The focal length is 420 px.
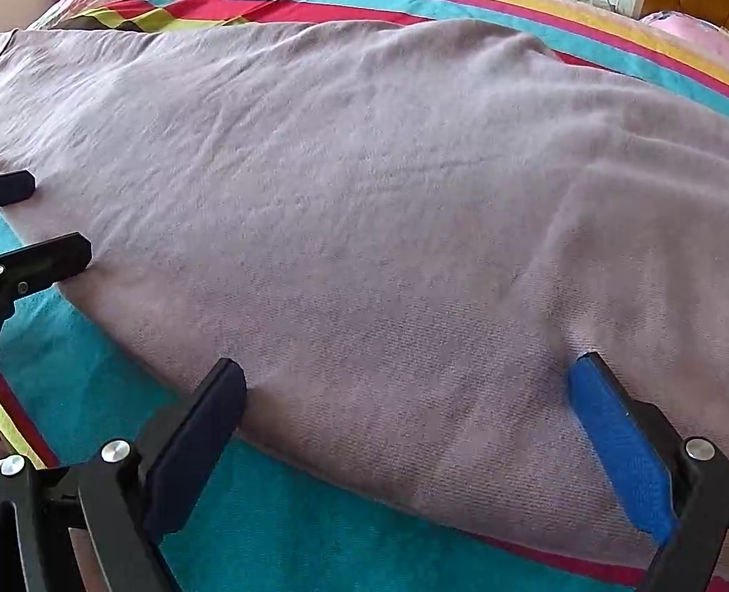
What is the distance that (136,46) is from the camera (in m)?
0.286

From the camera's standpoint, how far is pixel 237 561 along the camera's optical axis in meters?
0.102

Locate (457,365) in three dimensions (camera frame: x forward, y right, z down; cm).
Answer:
(12.5, 2.8, 2.1)

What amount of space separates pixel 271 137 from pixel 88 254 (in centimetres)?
10.8

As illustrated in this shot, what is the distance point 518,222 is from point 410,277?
0.048 meters

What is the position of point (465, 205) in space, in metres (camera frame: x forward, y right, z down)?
(0.159, 0.039, -0.035)

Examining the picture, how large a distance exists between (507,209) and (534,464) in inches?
3.84

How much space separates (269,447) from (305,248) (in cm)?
7.4

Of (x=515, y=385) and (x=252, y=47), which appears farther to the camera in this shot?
(x=252, y=47)

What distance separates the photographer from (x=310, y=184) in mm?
177

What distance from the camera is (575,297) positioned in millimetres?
131

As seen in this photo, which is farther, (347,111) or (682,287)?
(347,111)

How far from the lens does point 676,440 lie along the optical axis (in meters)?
0.067

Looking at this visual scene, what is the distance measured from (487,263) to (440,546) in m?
0.096

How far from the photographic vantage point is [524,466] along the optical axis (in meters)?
0.100

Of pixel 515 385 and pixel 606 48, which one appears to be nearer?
pixel 515 385

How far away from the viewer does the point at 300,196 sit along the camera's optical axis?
17.3 centimetres

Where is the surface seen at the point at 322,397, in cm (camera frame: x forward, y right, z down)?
(12.4, -1.3, 3.0)

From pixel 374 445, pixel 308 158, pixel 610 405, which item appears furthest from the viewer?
pixel 308 158

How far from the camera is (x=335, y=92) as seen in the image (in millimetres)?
218

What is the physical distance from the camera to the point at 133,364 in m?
0.138

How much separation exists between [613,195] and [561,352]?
0.080m

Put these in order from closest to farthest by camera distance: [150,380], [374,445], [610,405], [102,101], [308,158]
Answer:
[610,405], [374,445], [150,380], [308,158], [102,101]
